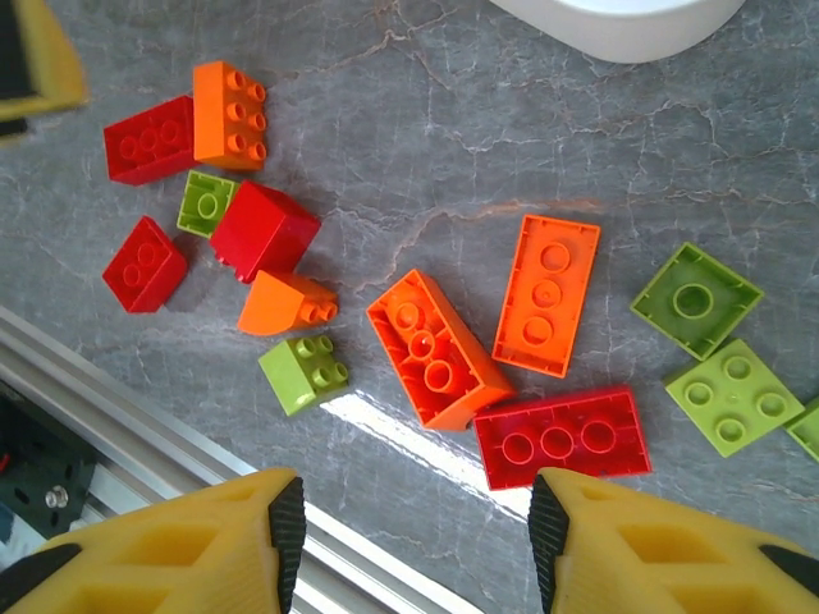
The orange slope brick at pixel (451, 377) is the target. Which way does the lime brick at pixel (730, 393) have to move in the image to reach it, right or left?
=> Left.
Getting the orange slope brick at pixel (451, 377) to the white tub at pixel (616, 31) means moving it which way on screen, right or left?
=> Right.
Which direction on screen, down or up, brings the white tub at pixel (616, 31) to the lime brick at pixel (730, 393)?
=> Down.
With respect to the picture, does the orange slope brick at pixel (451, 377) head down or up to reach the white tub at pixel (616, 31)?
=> Up.
